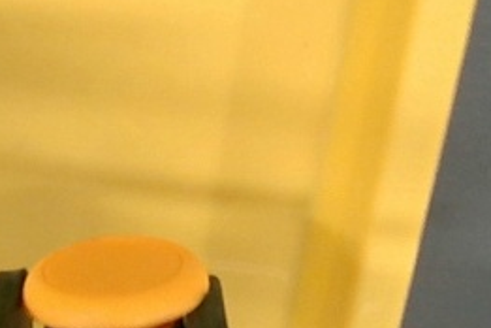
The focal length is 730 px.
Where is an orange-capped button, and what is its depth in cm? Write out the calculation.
Pixel: (117, 296)
Opposite edges: (23, 290), (207, 290)
Size in the image = 207 - 23 = 184 px
Physical size ≈ 3.6 cm
Distance from the camera = focal length · physical size / size in the image = 730 · 3.6 / 184 = 14.3 cm
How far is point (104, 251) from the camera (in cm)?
15.4
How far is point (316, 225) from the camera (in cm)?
23.0
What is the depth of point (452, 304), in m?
0.24
